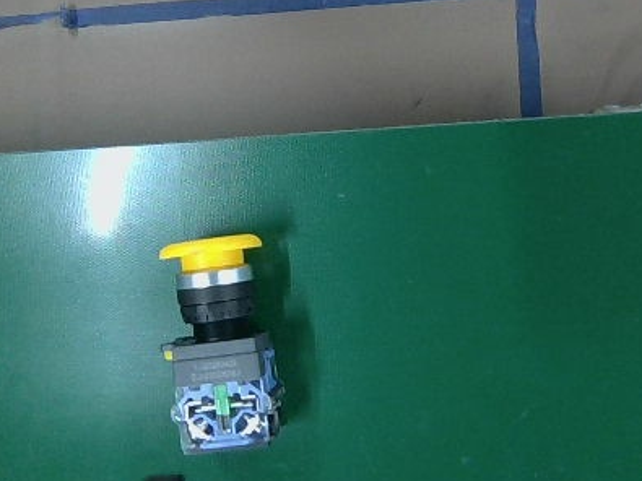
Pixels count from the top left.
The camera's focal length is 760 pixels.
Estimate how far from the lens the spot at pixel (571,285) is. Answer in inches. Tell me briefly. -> The spot at pixel (571,285) appears at a camera distance of 11.4 inches.
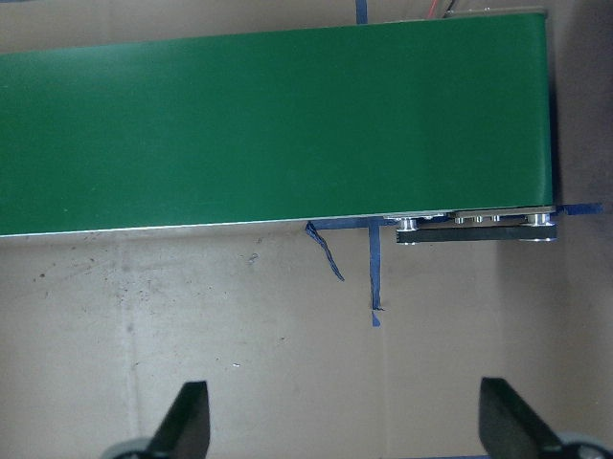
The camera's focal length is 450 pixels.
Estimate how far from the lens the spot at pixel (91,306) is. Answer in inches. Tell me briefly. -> The spot at pixel (91,306) appears at a camera distance of 17.5 inches.
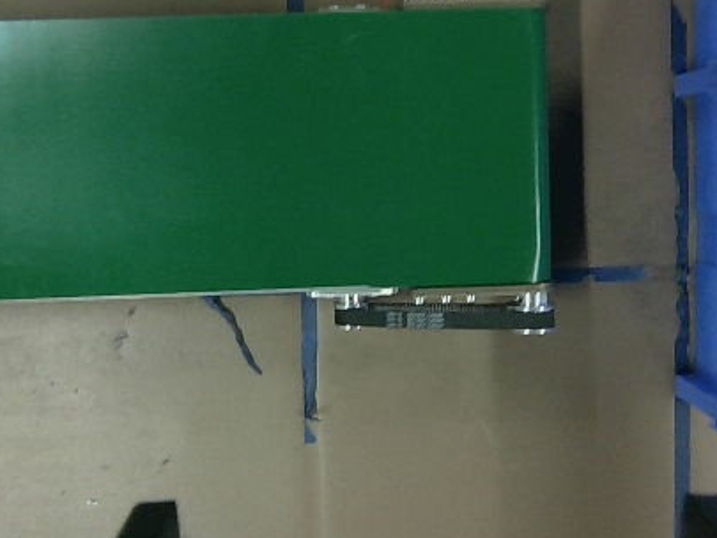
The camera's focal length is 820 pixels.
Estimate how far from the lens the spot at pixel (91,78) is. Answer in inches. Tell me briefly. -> The spot at pixel (91,78) appears at a camera distance of 16.9 inches.
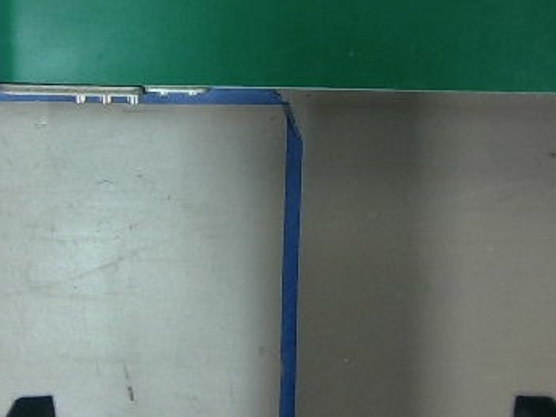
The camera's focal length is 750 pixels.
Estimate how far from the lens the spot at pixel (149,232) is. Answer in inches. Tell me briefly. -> The spot at pixel (149,232) appears at a camera distance of 18.5 inches.
